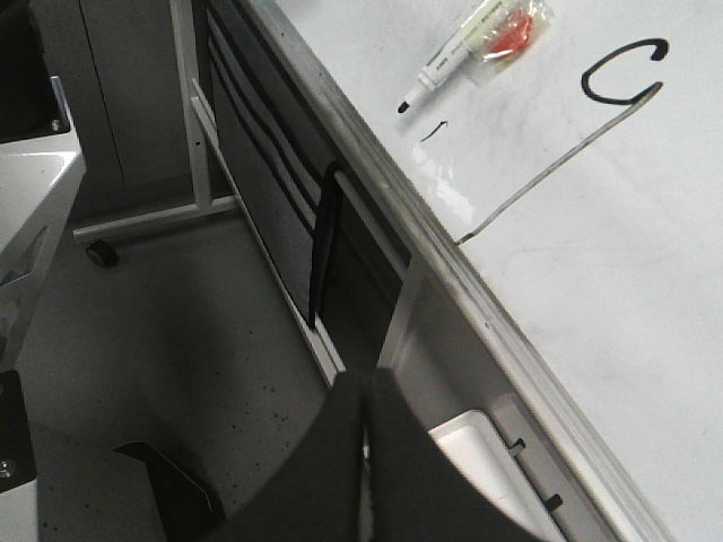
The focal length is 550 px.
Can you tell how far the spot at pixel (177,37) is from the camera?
97.4 cm.
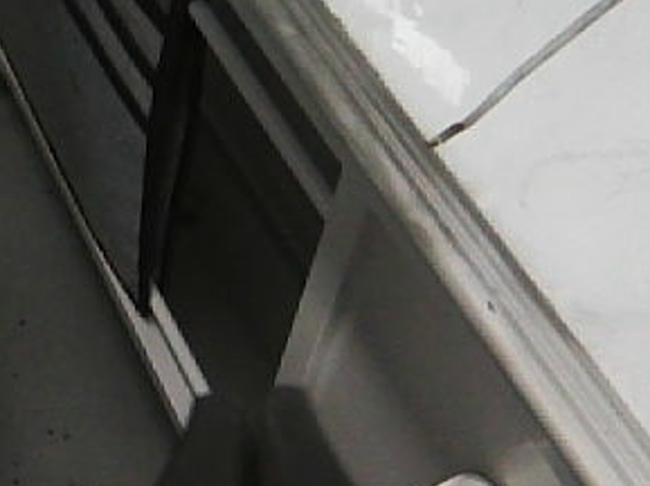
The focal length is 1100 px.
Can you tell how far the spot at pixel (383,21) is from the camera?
33.3 cm.
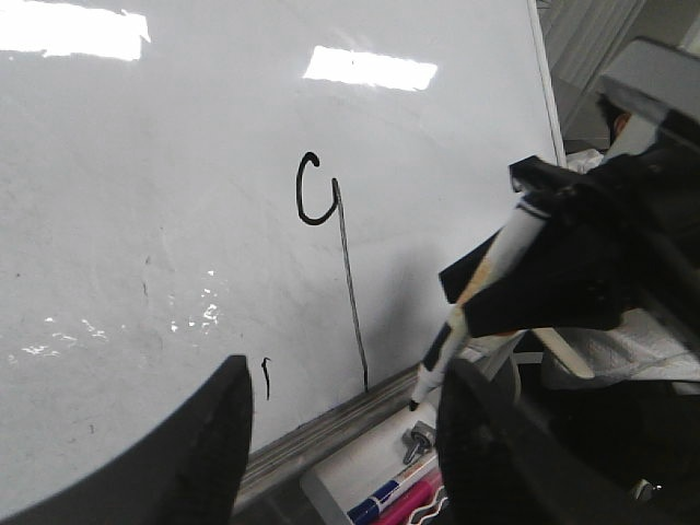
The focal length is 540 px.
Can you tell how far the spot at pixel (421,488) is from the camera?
49.2 cm.
